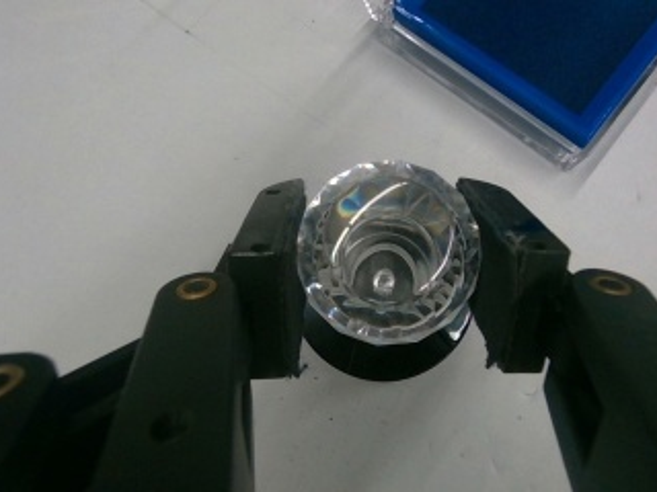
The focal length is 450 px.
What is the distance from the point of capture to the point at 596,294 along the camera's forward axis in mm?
70

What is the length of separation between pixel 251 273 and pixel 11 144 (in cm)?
14.9

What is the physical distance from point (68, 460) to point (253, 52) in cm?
15.3

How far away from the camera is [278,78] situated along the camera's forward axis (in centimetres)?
17.1

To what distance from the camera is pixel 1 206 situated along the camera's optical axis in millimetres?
170

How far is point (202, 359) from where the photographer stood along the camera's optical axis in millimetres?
62

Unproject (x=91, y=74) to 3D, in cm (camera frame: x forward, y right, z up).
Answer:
(17.9, -9.2, 6.7)

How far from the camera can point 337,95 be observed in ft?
0.55

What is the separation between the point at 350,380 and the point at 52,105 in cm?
15.3

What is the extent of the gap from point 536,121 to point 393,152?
0.05m

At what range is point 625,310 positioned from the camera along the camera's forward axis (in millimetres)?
66

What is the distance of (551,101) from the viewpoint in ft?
0.47

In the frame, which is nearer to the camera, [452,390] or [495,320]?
[495,320]

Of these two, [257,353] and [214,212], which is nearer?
[257,353]

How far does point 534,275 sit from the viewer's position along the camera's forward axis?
0.08 meters

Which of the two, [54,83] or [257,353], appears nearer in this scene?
[257,353]

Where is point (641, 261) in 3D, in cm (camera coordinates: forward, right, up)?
(14.4, 10.6, -0.5)
